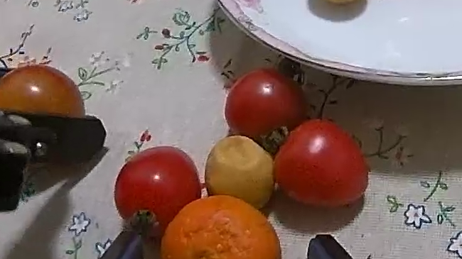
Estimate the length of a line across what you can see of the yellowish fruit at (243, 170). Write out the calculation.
Physical span ≈ 2.4 cm
Edges: (207, 159), (273, 180)
Span in pixels = √((273 - 207)² + (180 - 159)²) = 69 px
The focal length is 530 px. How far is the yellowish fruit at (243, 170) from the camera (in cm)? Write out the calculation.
Depth = focal length × physical span / span in pixels = 530 × 2.4 / 69 = 18.4 cm
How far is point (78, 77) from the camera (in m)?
0.246
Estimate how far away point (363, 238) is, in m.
0.167
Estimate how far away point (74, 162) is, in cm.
20.0
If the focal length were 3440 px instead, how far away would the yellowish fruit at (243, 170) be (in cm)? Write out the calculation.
Depth = focal length × physical span / span in pixels = 3440 × 2.4 / 69 = 119.7 cm
